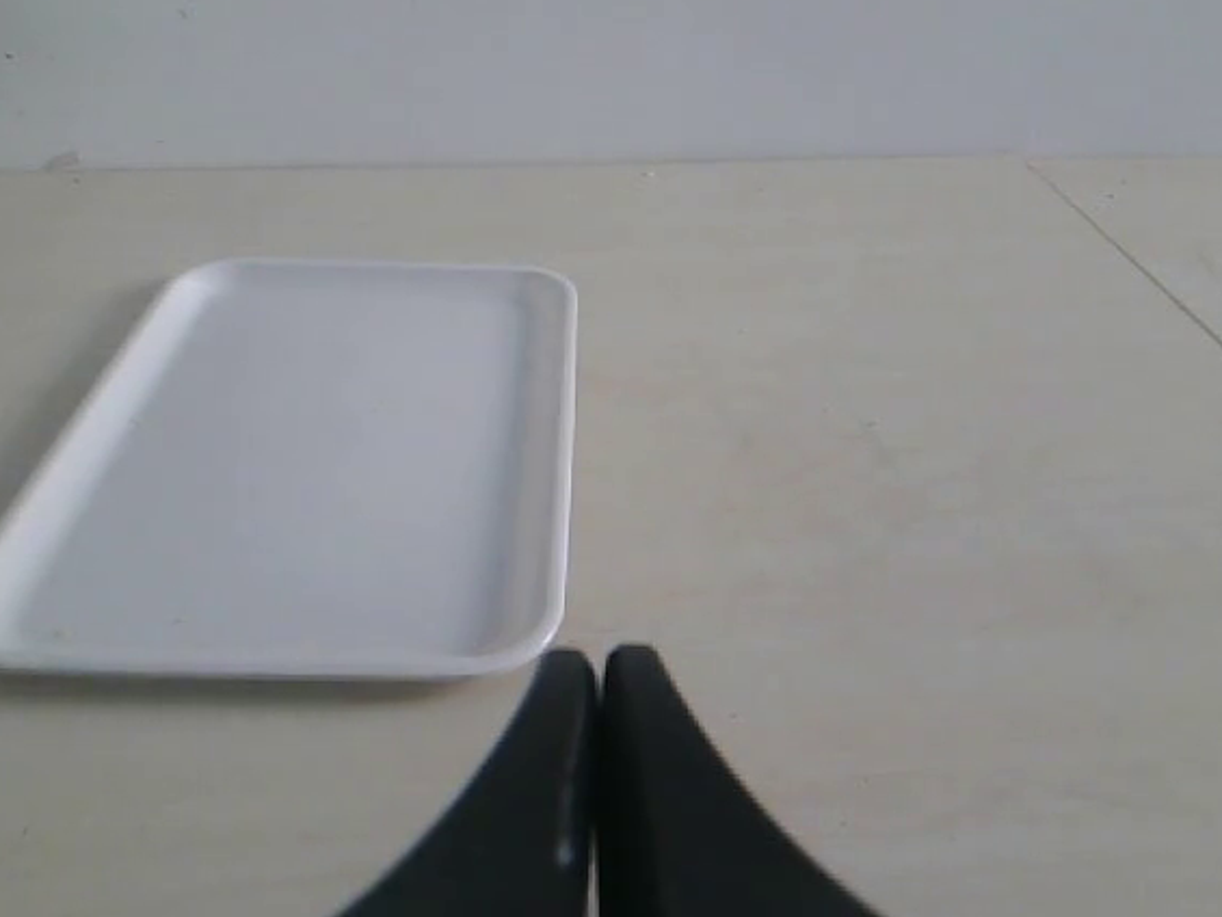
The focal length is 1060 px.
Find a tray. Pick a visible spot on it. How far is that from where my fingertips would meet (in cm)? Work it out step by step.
Where the fingertips would meet: at (603, 722), depth ≈ 12.0 cm
Tray: at (306, 483), depth ≈ 40.8 cm
Forward = object depth - fingertip depth = 40.8 - 12.0 = 28.8 cm
Right of the fingertips ≈ -11.5 cm
Down from the fingertips ≈ -1.5 cm
Straight-line distance = sqrt(forward^2 + right^2 + down^2) = sqrt(28.8^2 + (-11.5)^2 + (-1.5)^2) = 31.0 cm
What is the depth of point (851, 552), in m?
0.388
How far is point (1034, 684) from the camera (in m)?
0.342
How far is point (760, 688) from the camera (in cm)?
33.7
